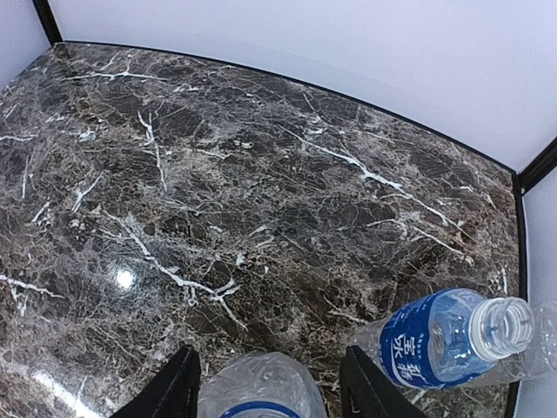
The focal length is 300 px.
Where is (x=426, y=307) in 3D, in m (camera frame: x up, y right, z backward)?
(-0.056, 0.090, -0.149)

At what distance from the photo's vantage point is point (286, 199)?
36.6 cm

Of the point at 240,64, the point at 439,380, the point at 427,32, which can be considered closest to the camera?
the point at 439,380

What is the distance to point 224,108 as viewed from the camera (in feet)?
1.44

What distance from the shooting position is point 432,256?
340mm

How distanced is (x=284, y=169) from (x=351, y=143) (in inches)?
4.53

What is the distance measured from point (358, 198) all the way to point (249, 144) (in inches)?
6.49

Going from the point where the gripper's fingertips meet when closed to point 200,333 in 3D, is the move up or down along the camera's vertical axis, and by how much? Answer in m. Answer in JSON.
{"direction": "down", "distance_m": 0.076}

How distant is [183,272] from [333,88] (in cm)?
39.9

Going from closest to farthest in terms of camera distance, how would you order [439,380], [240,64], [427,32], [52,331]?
1. [439,380]
2. [52,331]
3. [427,32]
4. [240,64]

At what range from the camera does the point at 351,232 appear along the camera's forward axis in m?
0.35

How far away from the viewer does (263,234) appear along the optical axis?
342 millimetres

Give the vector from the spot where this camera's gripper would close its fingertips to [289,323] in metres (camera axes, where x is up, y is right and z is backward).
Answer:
(-0.066, 0.019, -0.200)

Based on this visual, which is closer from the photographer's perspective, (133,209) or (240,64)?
(133,209)

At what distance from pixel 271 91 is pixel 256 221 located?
0.24 metres

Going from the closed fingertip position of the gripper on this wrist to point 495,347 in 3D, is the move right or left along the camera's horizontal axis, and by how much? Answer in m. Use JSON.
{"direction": "right", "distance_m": 0.106}

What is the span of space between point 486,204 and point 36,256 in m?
0.66

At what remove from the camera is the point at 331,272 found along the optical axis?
12.77 inches

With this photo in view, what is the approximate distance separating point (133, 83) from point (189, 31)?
14.9 cm

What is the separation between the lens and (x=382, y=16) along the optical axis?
354 millimetres

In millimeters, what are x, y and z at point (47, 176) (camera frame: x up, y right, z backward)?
(50, -338, -363)

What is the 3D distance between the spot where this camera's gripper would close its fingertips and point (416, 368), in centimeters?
10.6

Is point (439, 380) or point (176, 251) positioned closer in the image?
point (439, 380)

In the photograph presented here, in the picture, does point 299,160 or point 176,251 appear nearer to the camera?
point 176,251

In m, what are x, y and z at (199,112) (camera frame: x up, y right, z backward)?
(0.149, -0.108, -0.433)

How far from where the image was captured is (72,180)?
1.186 ft

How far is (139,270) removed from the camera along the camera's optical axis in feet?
1.02
